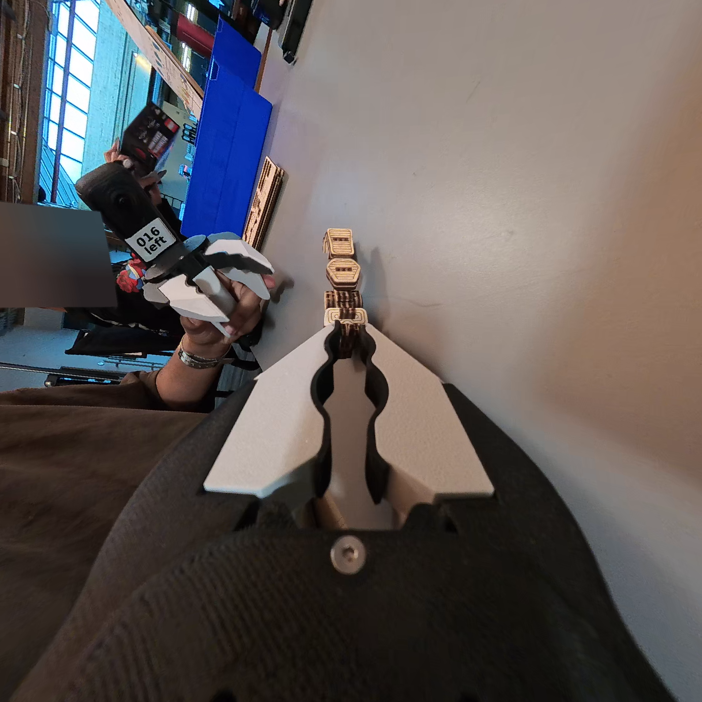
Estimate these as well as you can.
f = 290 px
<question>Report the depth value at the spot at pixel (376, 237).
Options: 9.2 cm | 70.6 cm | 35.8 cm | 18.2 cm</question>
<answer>18.2 cm</answer>
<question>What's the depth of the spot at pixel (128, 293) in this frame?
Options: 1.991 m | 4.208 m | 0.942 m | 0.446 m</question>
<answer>0.942 m</answer>
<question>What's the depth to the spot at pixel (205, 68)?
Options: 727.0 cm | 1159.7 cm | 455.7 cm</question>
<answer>455.7 cm</answer>
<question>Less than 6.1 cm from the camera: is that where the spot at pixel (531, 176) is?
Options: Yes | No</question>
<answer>No</answer>
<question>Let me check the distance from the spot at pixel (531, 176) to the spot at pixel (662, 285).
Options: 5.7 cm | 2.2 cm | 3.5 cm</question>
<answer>5.7 cm</answer>
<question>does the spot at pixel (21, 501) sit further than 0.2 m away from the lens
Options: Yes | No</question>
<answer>Yes</answer>
